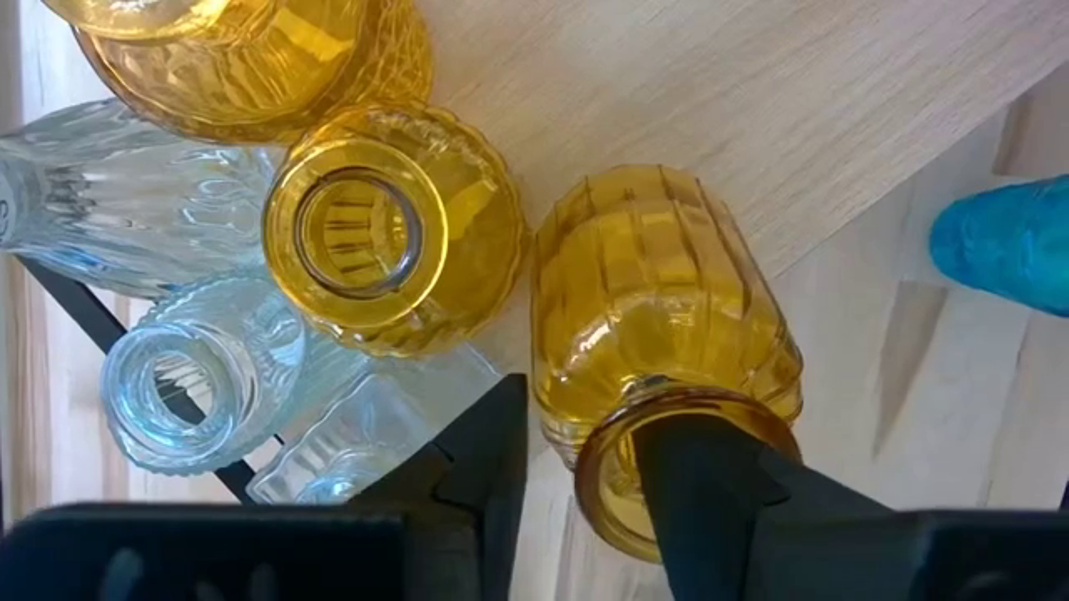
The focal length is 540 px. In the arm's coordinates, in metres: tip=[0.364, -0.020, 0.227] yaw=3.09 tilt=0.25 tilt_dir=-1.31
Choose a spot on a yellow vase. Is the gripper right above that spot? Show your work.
Yellow vase: pixel (660, 361)
Spot straight below the gripper: (587, 399)
Offset right in the picture ≈ 0.013 m
Offset up in the picture ≈ 0.010 m
Picture right, in the arm's axes = (cos(yaw), sin(yaw)) = (cos(3.09), sin(3.09)) = (-0.999, 0.052)
Picture up, in the arm's axes = (-sin(yaw), cos(yaw)) = (-0.052, -0.999)
Move = offset right · picture right + offset up · picture up = 0.013 · (-0.999, 0.052) + 0.010 · (-0.052, -0.999) = (-0.014, -0.009) m
Goal = tip + move = (0.364, -0.020) + (-0.014, -0.009) = (0.350, -0.029) m
Length of the move = √((-0.014)² + (-0.009)²) = 0.017 m
Lined up (within 0.02 m)? 0.017 < 0.02, so yes
